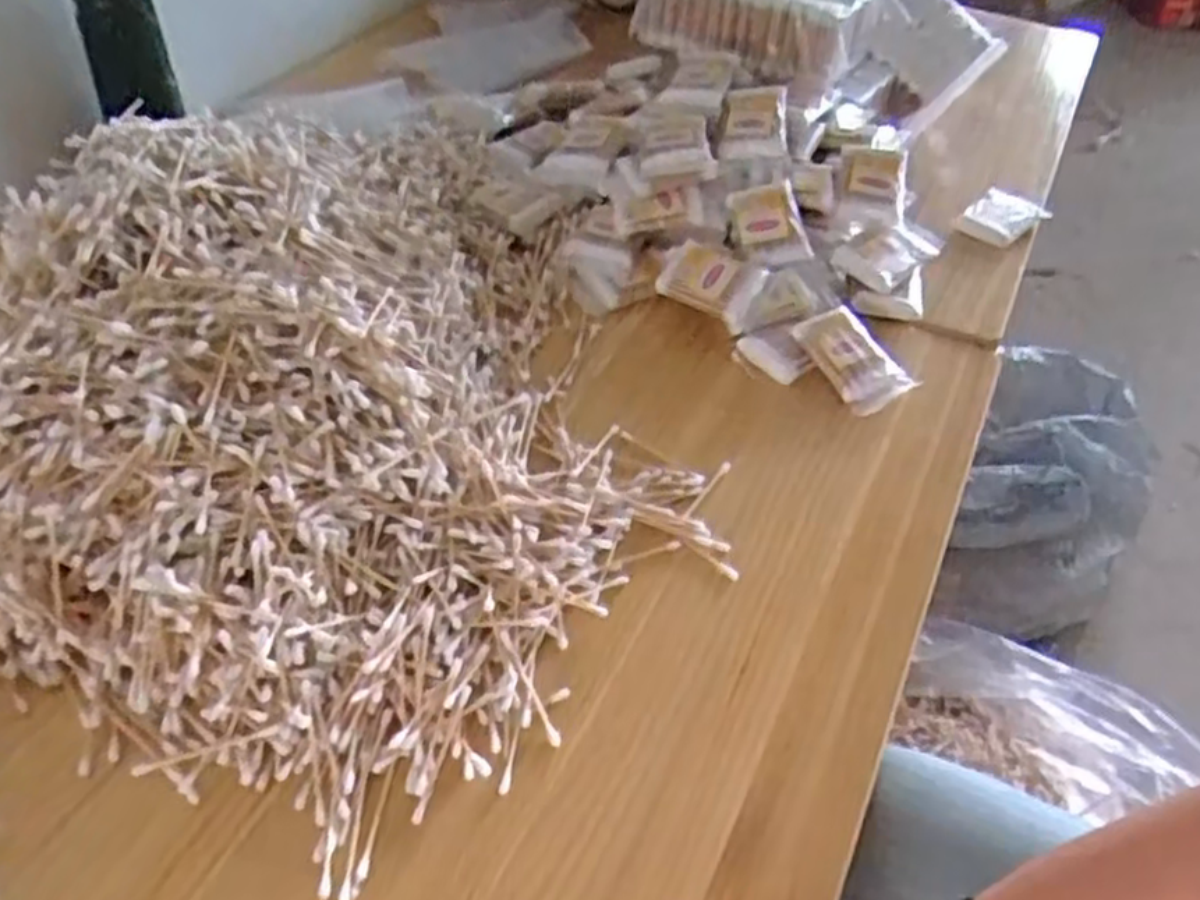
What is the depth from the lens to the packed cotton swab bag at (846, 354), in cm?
78.3
